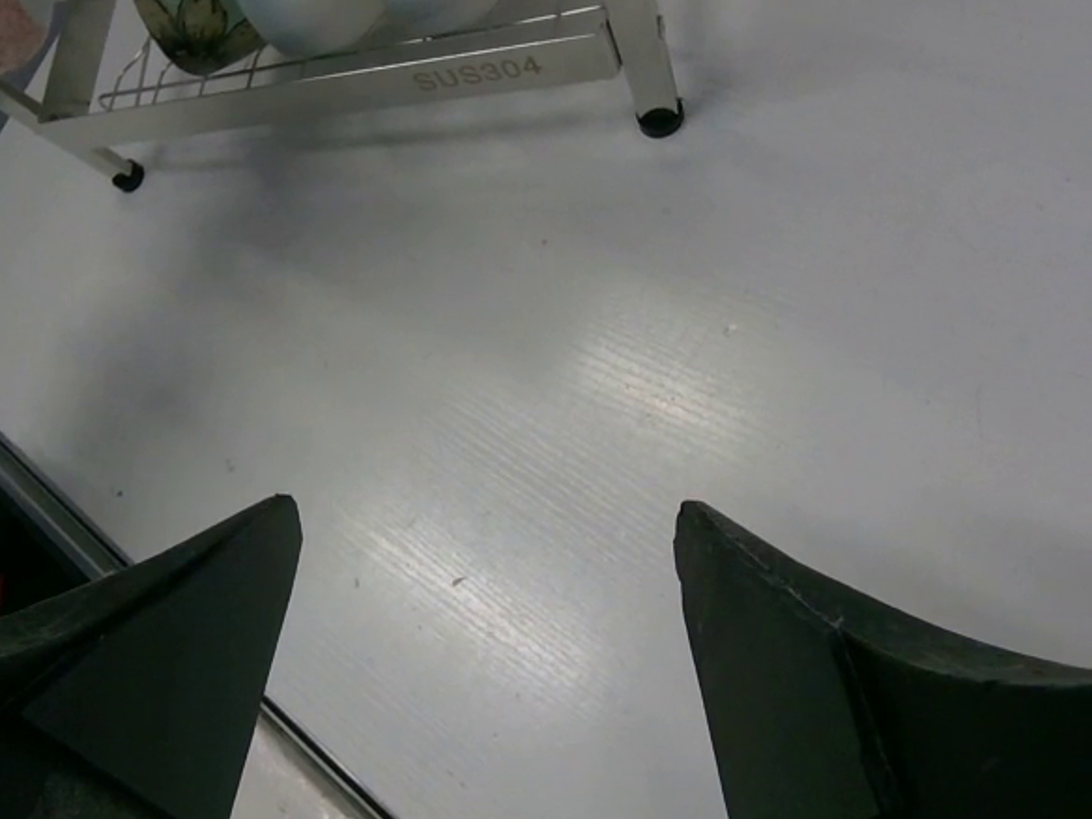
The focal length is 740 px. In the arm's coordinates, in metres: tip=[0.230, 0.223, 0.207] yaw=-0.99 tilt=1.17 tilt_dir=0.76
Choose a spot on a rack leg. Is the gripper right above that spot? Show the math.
Rack leg: pixel (662, 114)
Going straight down, the gripper lands at: (673, 572)
Gap right in the picture ≈ 0.010 m
Gap up in the picture ≈ 0.224 m
Picture right, in the arm's axes = (cos(yaw), sin(yaw)) = (cos(-0.99), sin(-0.99)) = (0.549, -0.836)
Picture up, in the arm's axes = (-sin(yaw), cos(yaw)) = (0.836, 0.549)
Move = gap right × picture right + gap up × picture up = 0.010 × (0.549, -0.836) + 0.224 × (0.836, 0.549) = (0.193, 0.115) m
New position = tip + move = (0.230, 0.223) + (0.193, 0.115) = (0.423, 0.338) m
Distance to move = √(0.193² + 0.115²) = 0.225 m
Lined up (within 0.02 m)? 0.225 ≥ 0.02, so no
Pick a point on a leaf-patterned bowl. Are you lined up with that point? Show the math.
Leaf-patterned bowl: pixel (191, 17)
Going straight down, the gripper lands at: (673, 572)
Gap right in the picture ≈ -0.213 m
Gap up in the picture ≈ 0.281 m
Picture right, in the arm's axes = (cos(yaw), sin(yaw)) = (cos(-0.99), sin(-0.99)) = (0.549, -0.836)
Picture up, in the arm's axes = (-sin(yaw), cos(yaw)) = (0.836, 0.549)
Move = gap right × picture right + gap up × picture up = -0.213 × (0.549, -0.836) + 0.281 × (0.836, 0.549) = (0.118, 0.332) m
New position = tip + move = (0.230, 0.223) + (0.118, 0.332) = (0.348, 0.555) m
Distance to move = √(0.118² + 0.332²) = 0.352 m
Lined up (within 0.02 m)? 0.352 ≥ 0.02, so no
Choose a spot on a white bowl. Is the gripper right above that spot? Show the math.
White bowl: pixel (309, 17)
Going straight down, the gripper lands at: (673, 572)
Gap right in the picture ≈ -0.144 m
Gap up in the picture ≈ 0.264 m
Picture right, in the arm's axes = (cos(yaw), sin(yaw)) = (cos(-0.99), sin(-0.99)) = (0.549, -0.836)
Picture up, in the arm's axes = (-sin(yaw), cos(yaw)) = (0.836, 0.549)
Move = gap right × picture right + gap up × picture up = -0.144 × (0.549, -0.836) + 0.264 × (0.836, 0.549) = (0.142, 0.265) m
New position = tip + move = (0.230, 0.223) + (0.142, 0.265) = (0.372, 0.488) m
Distance to move = √(0.142² + 0.265²) = 0.301 m
Lined up (within 0.02 m)? 0.301 ≥ 0.02, so no
